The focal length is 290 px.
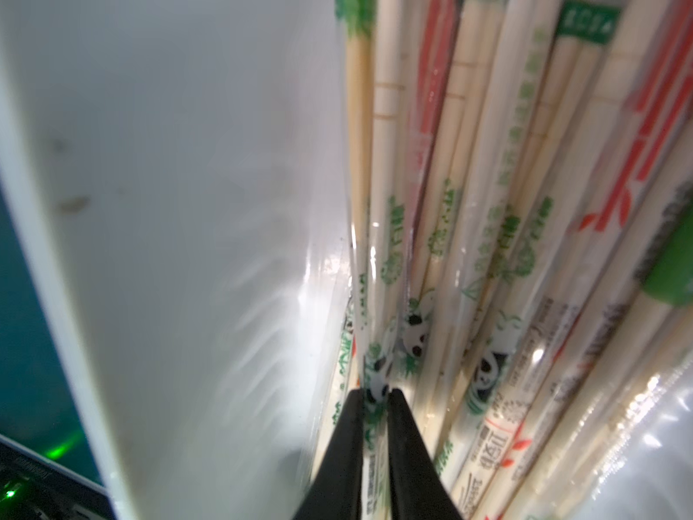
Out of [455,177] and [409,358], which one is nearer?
[455,177]

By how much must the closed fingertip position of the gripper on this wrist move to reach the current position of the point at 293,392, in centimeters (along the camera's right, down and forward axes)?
(-3.1, 0.7, 3.7)

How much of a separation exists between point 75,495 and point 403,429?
0.31m

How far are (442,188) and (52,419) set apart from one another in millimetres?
302

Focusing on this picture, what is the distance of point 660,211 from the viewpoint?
2.38 inches

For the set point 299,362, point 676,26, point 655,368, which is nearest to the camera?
point 676,26

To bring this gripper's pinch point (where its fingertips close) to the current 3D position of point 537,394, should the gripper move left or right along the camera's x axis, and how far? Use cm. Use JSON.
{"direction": "right", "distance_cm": 4.8}

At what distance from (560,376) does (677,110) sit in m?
0.07

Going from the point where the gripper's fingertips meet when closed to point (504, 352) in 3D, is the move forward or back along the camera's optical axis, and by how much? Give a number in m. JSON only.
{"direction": "back", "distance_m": 0.018}

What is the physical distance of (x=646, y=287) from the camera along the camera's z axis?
2.60 inches

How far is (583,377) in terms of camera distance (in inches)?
3.10

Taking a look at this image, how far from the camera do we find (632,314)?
6.9 cm

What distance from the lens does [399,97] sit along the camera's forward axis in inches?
2.45

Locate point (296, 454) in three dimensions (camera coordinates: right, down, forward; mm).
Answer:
(-25, 92, 154)

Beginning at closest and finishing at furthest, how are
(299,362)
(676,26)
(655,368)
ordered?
(676,26) < (655,368) < (299,362)

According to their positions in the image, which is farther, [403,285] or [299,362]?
[299,362]

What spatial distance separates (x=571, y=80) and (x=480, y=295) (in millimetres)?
50

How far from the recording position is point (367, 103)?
0.213 feet

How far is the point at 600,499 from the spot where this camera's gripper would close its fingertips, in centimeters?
9.3

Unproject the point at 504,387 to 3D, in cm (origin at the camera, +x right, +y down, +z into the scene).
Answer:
(4.7, 3.5, 8.4)

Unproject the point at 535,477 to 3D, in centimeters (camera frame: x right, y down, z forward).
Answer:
(6.2, 6.6, 9.3)

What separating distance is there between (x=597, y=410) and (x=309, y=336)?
0.318 feet

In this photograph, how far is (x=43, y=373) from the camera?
202 millimetres

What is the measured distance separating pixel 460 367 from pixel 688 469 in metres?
0.08

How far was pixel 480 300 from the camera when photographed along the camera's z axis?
0.255 ft

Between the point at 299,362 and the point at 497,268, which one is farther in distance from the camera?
the point at 299,362

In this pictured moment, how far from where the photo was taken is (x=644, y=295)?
0.218 feet
